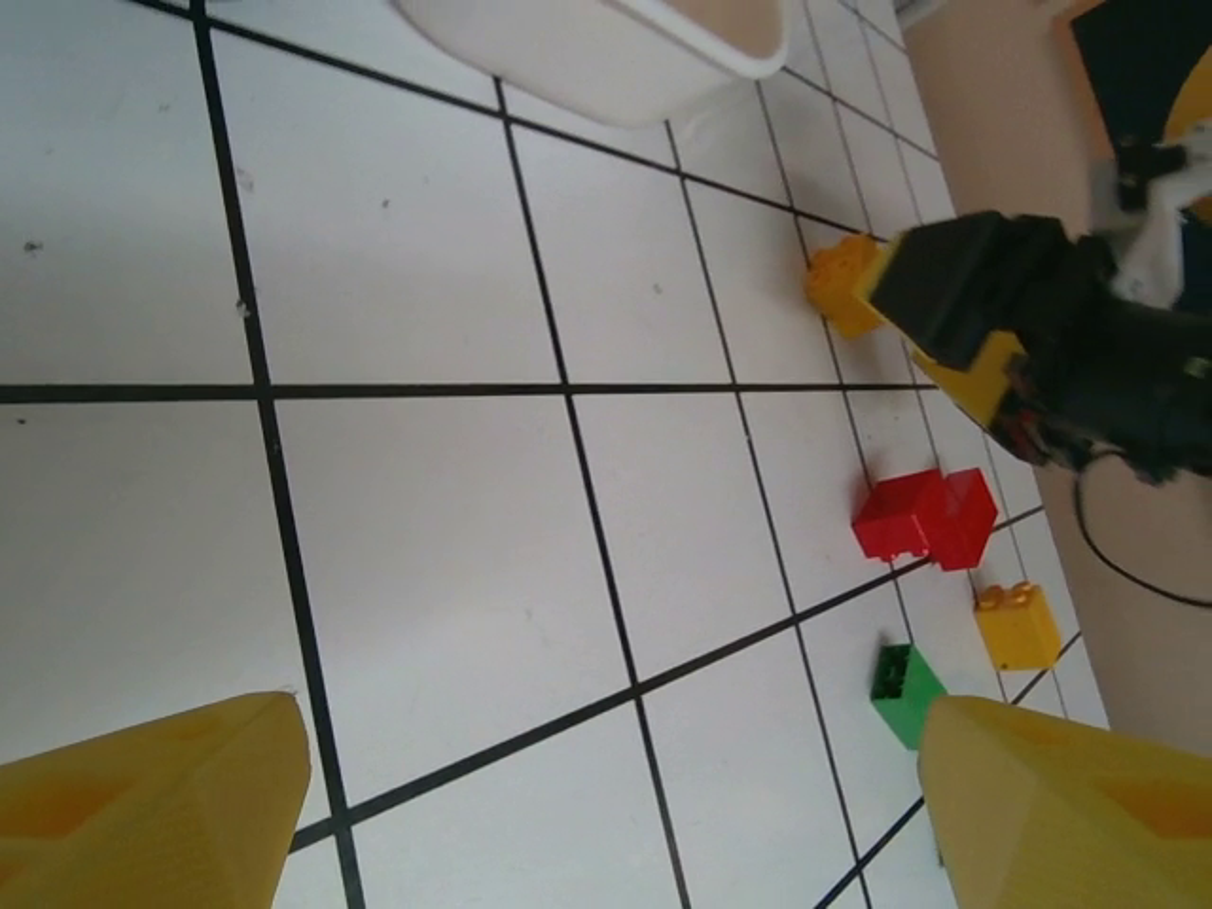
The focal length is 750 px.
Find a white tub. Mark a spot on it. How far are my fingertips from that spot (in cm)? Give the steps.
Where the fingertips would meet: pixel (613, 731), depth ≈ 9.4 cm
White tub: pixel (616, 61), depth ≈ 25.2 cm
Forward = object depth − fingertip depth = 25.2 − 9.4 = 15.8 cm
Right of the fingertips ≈ 0.3 cm
Down from the fingertips ≈ -16.9 cm
Straight-line distance = √(forward² + right² + down²) = √(15.8² + 0.3² + (-16.9)²) = 23.1 cm
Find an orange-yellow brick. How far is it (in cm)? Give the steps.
Position in the image: (1015, 623)
Edge pixels: (1004, 590), (1033, 668)
Apparent size = √((1033 − 1004)² + (668 − 590)²) = 83 px
Actual size ≈ 4.7 cm
Distance from the camera = focal length × actual size / apparent size = 750 × 4.7 / 83 = 42.5 cm
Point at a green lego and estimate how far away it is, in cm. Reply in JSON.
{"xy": [906, 686], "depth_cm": 33.4}
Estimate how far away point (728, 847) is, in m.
0.249
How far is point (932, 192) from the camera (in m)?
0.593
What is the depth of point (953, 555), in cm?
40.5
